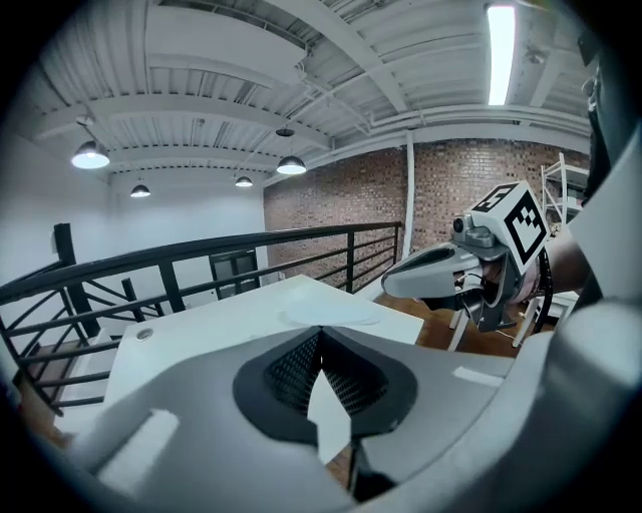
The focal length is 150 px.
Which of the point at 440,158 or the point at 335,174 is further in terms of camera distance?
the point at 335,174

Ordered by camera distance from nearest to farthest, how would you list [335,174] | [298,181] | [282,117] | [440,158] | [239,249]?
[239,249], [440,158], [282,117], [335,174], [298,181]

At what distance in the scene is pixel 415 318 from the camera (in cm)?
41.5

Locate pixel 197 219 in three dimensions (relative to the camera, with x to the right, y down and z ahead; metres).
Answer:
(-4.000, -1.115, 4.064)

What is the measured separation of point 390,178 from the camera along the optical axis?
8.510 feet

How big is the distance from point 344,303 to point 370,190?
9.821 ft

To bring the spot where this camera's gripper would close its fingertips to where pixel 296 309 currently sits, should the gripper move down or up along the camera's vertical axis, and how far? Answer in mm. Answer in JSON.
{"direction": "down", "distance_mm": 136}

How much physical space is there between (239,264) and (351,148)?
5420 millimetres

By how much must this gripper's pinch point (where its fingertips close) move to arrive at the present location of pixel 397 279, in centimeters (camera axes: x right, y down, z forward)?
(7.4, -2.7, 4.0)

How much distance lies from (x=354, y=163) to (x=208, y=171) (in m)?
4.739

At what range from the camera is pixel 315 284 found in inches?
27.47

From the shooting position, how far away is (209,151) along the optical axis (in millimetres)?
2942

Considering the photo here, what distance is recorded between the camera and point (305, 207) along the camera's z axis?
14.539 ft

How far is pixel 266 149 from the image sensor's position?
3768mm

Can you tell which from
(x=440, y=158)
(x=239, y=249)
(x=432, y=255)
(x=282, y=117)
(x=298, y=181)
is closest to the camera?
(x=432, y=255)

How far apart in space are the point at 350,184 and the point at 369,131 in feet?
3.934

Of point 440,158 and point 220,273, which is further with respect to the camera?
point 220,273

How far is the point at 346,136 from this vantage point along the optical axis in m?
3.058

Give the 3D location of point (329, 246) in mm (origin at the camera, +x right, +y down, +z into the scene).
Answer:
(232, -194, 4019)

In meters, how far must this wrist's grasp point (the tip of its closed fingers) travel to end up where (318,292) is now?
0.522

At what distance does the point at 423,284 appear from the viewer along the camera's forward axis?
0.447ft

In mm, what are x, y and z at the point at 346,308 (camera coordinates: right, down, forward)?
(88, 185, 498)

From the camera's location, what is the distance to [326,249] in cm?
412.1

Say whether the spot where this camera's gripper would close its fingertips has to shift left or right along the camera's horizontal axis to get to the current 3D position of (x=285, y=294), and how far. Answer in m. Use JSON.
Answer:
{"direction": "left", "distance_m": 0.154}

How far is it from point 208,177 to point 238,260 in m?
3.189

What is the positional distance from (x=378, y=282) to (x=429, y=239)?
3.978 ft

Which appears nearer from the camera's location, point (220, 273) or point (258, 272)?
point (258, 272)
